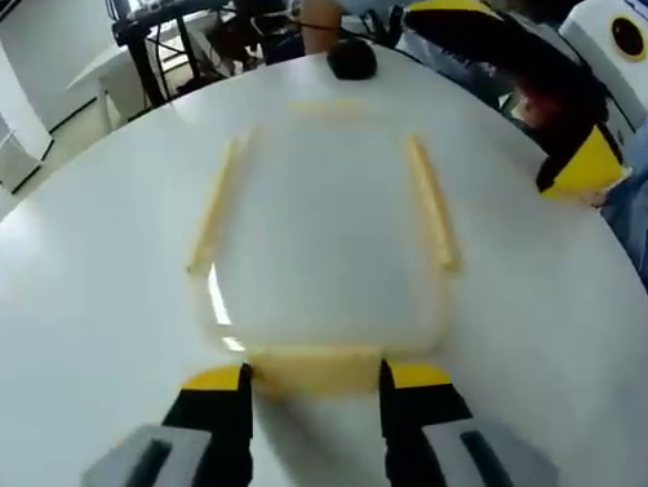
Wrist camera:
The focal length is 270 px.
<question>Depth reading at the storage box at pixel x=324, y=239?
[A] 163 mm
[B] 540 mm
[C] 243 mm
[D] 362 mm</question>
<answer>[A] 163 mm</answer>
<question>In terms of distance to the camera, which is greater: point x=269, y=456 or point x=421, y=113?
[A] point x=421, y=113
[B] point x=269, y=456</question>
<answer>[A] point x=421, y=113</answer>
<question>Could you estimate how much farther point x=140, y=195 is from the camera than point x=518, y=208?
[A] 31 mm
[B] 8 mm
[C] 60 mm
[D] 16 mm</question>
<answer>[A] 31 mm</answer>
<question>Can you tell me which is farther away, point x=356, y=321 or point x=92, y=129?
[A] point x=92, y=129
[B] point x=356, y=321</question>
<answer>[A] point x=92, y=129</answer>
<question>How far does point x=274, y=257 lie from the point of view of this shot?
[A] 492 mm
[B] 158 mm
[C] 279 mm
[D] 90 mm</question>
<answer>[B] 158 mm</answer>
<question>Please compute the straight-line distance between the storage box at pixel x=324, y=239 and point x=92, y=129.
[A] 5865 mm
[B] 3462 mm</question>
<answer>[B] 3462 mm</answer>
